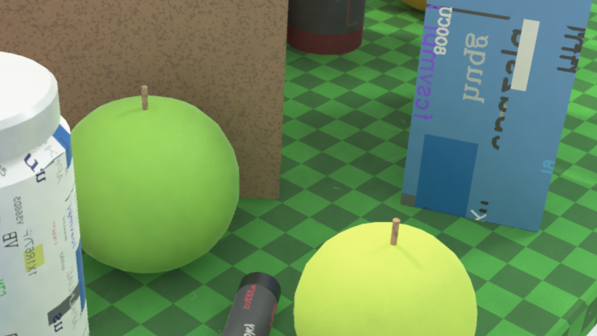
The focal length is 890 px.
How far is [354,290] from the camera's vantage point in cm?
30.2

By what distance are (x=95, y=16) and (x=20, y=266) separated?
0.144 meters

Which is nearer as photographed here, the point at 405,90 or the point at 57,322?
the point at 57,322

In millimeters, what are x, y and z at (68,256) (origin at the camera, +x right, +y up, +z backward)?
(-80, -31, -310)

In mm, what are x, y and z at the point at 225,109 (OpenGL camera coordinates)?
(-35, 28, -420)

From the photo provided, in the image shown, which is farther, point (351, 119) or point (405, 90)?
point (405, 90)

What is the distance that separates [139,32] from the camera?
1.310 feet

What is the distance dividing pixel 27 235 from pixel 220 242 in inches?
5.45

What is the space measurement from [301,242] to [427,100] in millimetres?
89

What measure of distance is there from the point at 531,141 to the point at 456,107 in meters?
0.038

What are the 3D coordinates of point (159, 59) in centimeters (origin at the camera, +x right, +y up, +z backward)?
(-6.3, 5.0, -40.6)

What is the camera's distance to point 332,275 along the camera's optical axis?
12.19 inches

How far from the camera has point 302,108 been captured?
0.534 m

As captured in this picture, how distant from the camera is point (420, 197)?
444 millimetres

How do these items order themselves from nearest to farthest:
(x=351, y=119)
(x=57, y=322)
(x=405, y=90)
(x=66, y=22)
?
(x=57, y=322)
(x=66, y=22)
(x=351, y=119)
(x=405, y=90)

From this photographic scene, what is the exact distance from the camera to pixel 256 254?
409mm

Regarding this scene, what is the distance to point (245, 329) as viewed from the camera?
33.9 cm

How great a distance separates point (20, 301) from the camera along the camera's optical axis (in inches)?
11.69

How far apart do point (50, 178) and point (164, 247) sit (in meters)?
0.082

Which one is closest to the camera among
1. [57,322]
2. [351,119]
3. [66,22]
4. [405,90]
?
[57,322]

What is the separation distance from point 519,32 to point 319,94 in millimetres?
185

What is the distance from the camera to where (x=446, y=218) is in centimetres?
44.2
